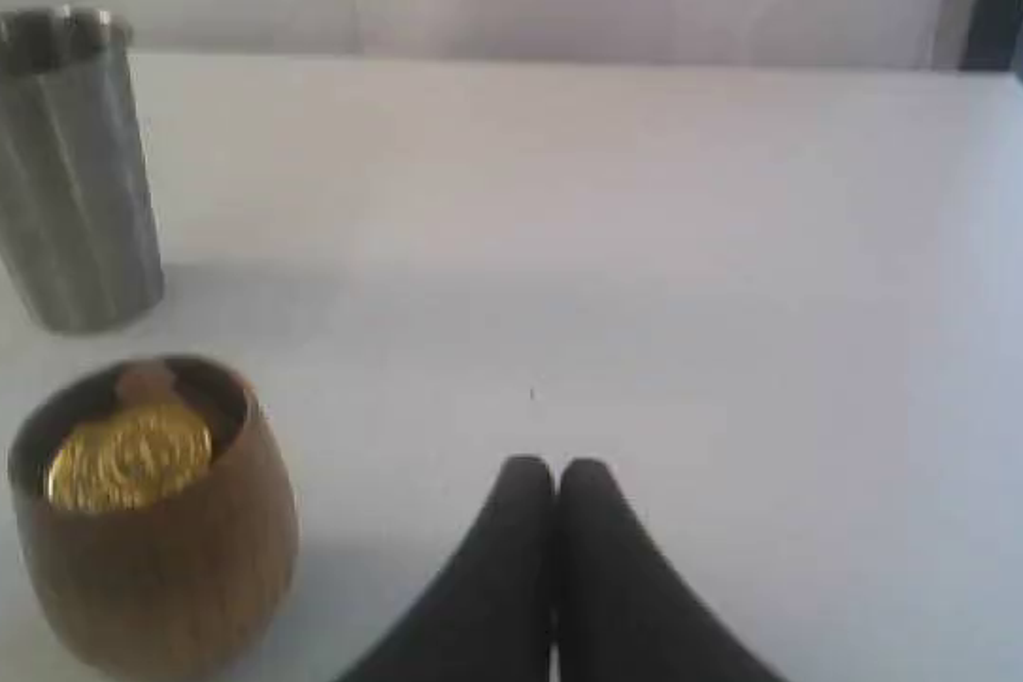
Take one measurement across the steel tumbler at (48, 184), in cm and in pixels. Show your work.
Physical size ≈ 14.5 cm
Endpoints: (25, 10), (69, 332)
Size in pixels = √((69 − 25)² + (332 − 10)²) = 325 px
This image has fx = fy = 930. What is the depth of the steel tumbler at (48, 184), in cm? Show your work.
Distance = focal length × physical size ÷ size in pixels = 930 × 14.5 ÷ 325 = 41.5 cm
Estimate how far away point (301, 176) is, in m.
0.559
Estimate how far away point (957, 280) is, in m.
0.441
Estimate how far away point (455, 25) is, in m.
0.731
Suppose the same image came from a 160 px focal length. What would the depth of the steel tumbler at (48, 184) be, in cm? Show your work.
Distance = focal length × physical size ÷ size in pixels = 160 × 14.5 ÷ 325 = 7.1 cm
